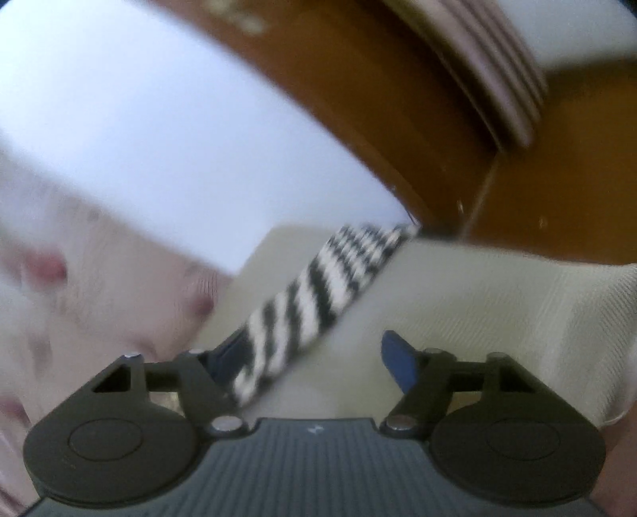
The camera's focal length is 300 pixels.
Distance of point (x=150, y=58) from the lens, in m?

0.480 m

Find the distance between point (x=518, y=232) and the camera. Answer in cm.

70.2 cm

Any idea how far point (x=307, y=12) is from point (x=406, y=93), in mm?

355 mm

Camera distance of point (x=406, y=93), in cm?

70.6 cm

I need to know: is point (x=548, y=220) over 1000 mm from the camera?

No

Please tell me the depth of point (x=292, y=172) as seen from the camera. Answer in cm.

65.6 cm

